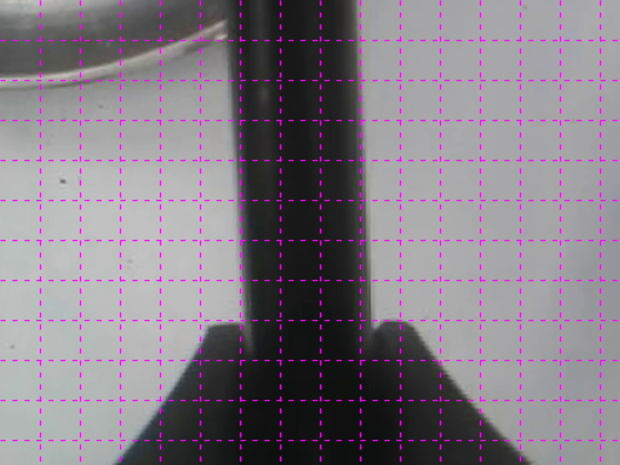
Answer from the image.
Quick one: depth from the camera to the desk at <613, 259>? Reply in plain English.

I'd say 22.2 centimeters.

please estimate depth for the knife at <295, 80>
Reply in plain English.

It's 10.1 centimeters away.

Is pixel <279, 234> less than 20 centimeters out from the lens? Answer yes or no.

yes

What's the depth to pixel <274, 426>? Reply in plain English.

It's 9.6 centimeters away.

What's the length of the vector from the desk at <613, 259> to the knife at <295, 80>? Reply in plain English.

I'd say 14.6 centimeters.

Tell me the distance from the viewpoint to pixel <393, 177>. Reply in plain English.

It's about 22.5 centimeters away.

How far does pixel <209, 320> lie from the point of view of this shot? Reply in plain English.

Roughly 23.8 centimeters from the viewpoint.

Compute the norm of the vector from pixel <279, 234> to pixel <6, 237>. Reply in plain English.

That's roughly 16.1 centimeters.

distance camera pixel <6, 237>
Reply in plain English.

24.3 centimeters.

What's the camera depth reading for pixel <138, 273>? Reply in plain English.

23.9 centimeters or so.

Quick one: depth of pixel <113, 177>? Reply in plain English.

Somewhere near 23.5 centimeters.

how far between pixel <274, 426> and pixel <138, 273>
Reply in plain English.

roughly 15.0 centimeters

